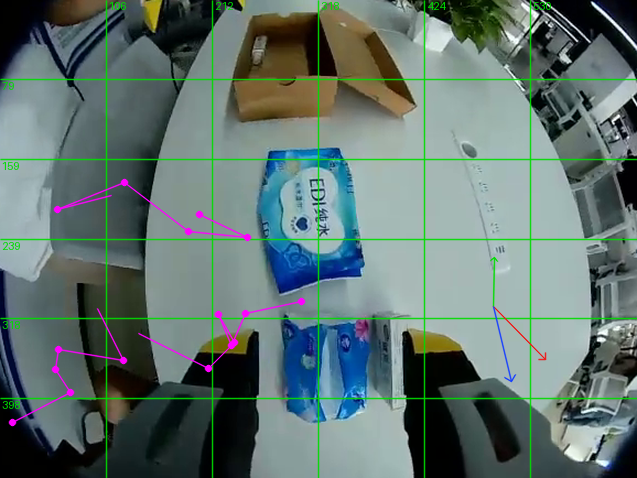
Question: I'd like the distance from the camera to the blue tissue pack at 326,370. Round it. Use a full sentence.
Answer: The depth of the blue tissue pack at 326,370 is 0.22 m.

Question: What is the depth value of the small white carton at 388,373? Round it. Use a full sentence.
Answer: The small white carton at 388,373 has a depth from the camera of 0.23 m.

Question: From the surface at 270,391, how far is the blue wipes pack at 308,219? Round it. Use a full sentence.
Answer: The real-world distance between the surface at 270,391 and the blue wipes pack at 308,219 is approximately 0.23 m.

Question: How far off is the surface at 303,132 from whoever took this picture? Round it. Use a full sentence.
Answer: Seen from the camera, the surface at 303,132 lies at a depth of 0.35 m.

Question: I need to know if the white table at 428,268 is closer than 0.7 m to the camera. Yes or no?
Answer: yes

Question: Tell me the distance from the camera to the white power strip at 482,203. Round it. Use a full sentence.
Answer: The white power strip at 482,203 is at a depth of 0.36 m.

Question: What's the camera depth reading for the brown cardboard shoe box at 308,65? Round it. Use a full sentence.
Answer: From the lens, the brown cardboard shoe box at 308,65 is about 0.40 m away.

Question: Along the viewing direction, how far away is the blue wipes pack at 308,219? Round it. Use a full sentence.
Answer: The blue wipes pack at 308,219 sits 0.28 m from the camera.

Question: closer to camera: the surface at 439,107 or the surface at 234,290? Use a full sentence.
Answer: Looking at the surface at 439,107 and the surface at 234,290, what sits nearer the lens is the surface at 234,290.

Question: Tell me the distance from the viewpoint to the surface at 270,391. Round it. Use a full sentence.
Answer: The image puts the surface at 270,391 at a depth of 0.26 m.

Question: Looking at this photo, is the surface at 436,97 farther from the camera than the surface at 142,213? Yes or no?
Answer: yes

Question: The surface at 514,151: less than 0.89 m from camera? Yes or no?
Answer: yes

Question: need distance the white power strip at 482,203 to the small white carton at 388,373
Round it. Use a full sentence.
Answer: Between the white power strip at 482,203 and the small white carton at 388,373, the distance is 0.34 m.

